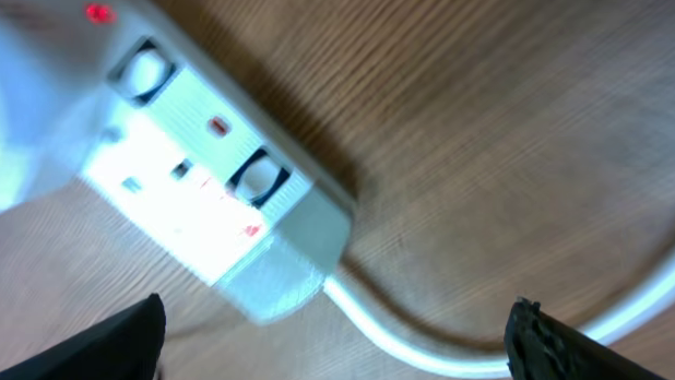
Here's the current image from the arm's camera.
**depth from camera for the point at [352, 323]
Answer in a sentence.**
In this image, the depth of the point at [352, 323] is roughly 184 mm.

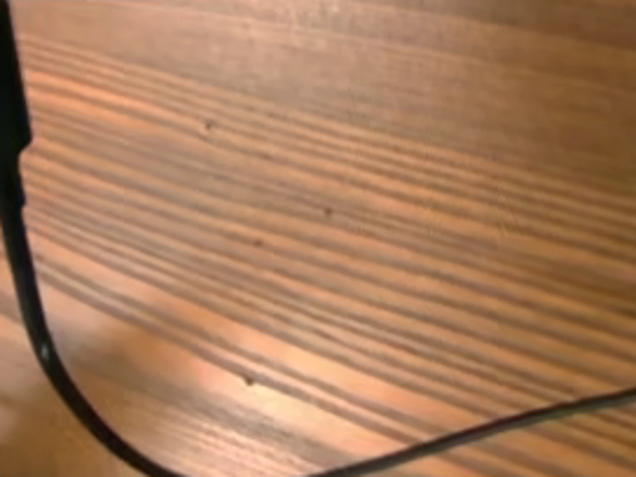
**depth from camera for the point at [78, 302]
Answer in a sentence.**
In this image, the depth of the point at [78, 302] is roughly 365 mm.

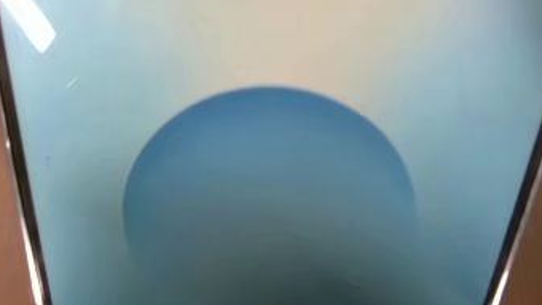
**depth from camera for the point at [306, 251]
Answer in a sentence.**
In this image, the depth of the point at [306, 251] is roughly 76 mm.

